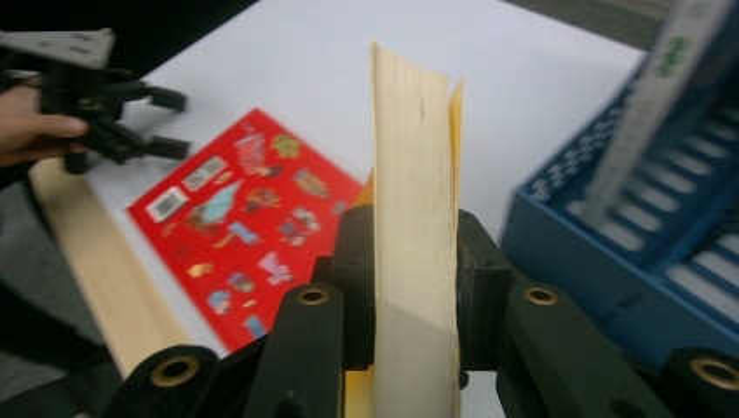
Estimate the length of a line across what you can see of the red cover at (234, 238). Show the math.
Real size ≈ 17.4 cm
Edges: (180, 283), (330, 162)
Size in pixels = √((330 − 180)² + (283 − 162)²) = 193 px
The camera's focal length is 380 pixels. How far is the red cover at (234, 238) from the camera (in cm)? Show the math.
Depth = focal length × real size ÷ size in pixels = 380 × 17.4 ÷ 193 = 34.3 cm
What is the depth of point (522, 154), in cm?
34.7
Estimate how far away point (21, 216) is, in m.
1.379
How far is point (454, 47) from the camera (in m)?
0.437
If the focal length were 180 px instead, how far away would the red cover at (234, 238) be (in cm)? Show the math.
Depth = focal length × real size ÷ size in pixels = 180 × 17.4 ÷ 193 = 16.2 cm
